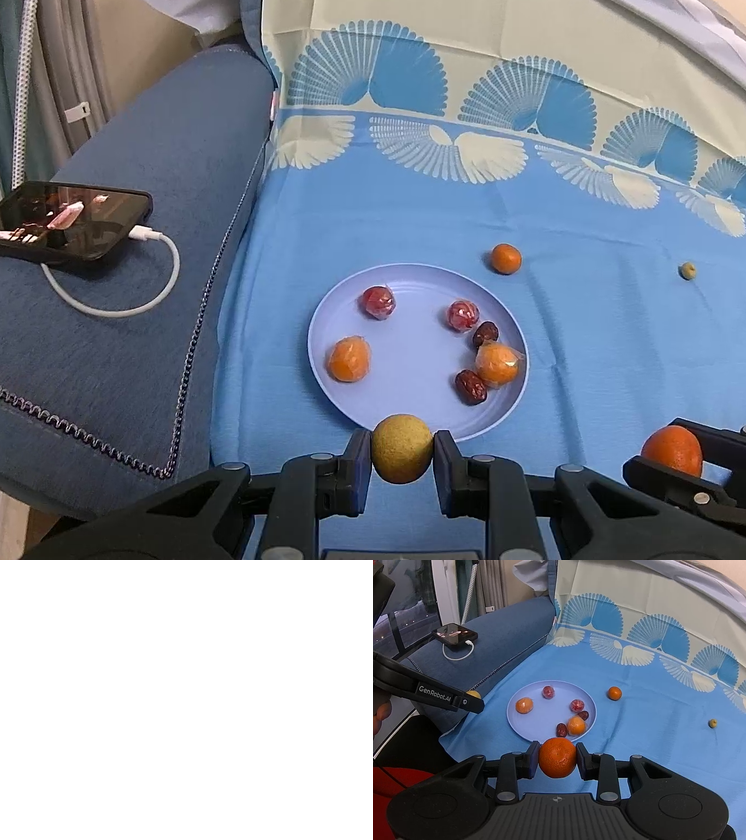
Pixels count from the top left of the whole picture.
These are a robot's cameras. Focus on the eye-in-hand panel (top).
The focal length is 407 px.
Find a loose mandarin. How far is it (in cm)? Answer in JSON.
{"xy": [505, 258], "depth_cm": 46.4}
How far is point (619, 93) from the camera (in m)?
0.599
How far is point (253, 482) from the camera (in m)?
0.096
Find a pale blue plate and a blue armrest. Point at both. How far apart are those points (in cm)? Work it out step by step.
Pale blue plate: pixel (417, 304), depth: about 41.3 cm
Blue armrest: pixel (116, 367), depth: about 20.2 cm
Gap across the image: about 19.6 cm
Depth gap = 41.3 - 20.2 = 21.1 cm
Distance = sqrt(gap across the image^2 + depth gap^2) = sqrt(19.6^2 + 21.1^2) = 28.8 cm
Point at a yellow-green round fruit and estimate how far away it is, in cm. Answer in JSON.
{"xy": [401, 447], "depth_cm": 13.1}
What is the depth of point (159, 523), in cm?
6.2
